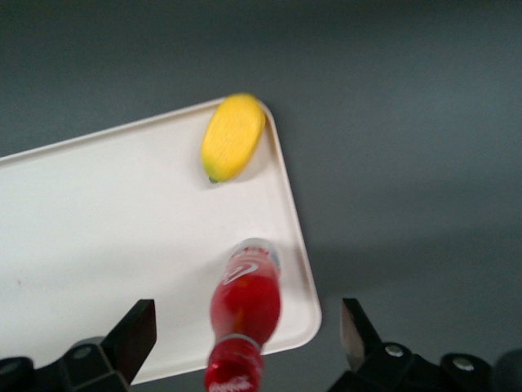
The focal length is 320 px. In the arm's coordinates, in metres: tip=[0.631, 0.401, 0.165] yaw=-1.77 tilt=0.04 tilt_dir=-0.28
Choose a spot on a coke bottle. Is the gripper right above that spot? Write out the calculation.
Coke bottle: pixel (244, 314)
Going straight down, the gripper lands at: (249, 273)
Offset right in the image: about -0.002 m
Offset up in the image: about -0.013 m
Image right, in the arm's axes = (cos(yaw), sin(yaw)) = (cos(-1.77), sin(-1.77)) = (-0.198, -0.980)
Image up, in the arm's axes = (-sin(yaw), cos(yaw)) = (0.980, -0.198)
Move = offset right * image right + offset up * image up = -0.002 * (-0.198, -0.980) + (-0.013) * (0.980, -0.198) = (-0.012, 0.005) m
New position = tip + move = (0.631, 0.401) + (-0.012, 0.005) = (0.619, 0.406) m
Distance to move = sqrt((-0.012)^2 + 0.005^2) = 0.013 m
Lined up (within 0.02 m)? 0.013 < 0.02, so yes
